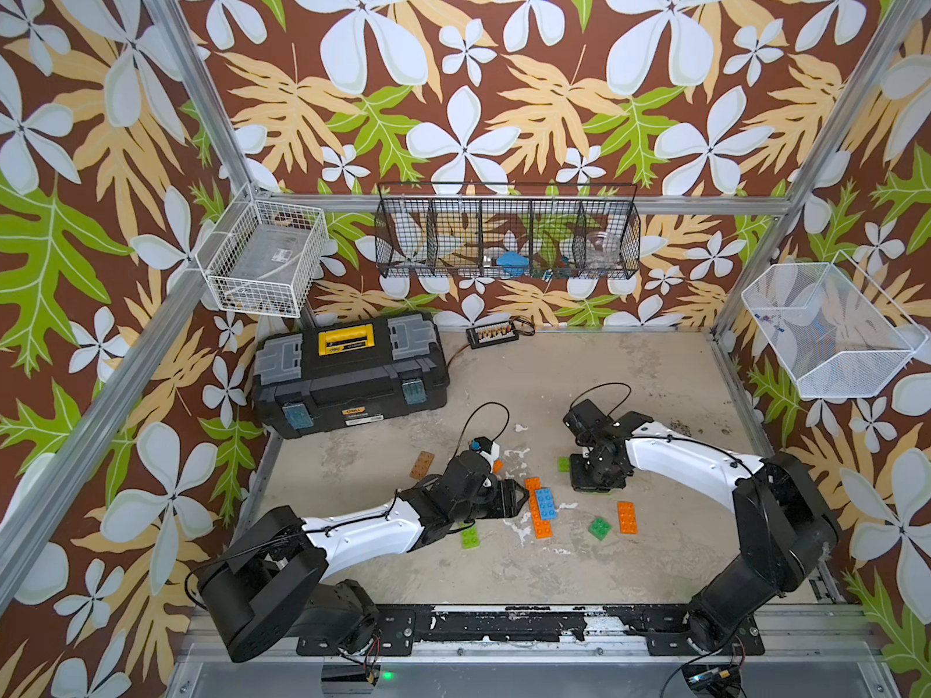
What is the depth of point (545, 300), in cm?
120.2
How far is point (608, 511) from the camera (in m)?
0.90
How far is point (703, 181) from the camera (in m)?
0.93
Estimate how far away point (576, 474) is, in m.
0.81
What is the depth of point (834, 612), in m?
0.79
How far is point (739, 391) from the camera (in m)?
1.16
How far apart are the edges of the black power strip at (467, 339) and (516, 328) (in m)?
0.14
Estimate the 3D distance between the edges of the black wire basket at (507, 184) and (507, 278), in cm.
21.2
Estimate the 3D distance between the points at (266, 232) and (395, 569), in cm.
77.0
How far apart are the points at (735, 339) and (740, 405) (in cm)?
21.7
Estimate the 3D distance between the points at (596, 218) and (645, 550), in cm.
71.8
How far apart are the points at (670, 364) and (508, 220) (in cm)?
58.8
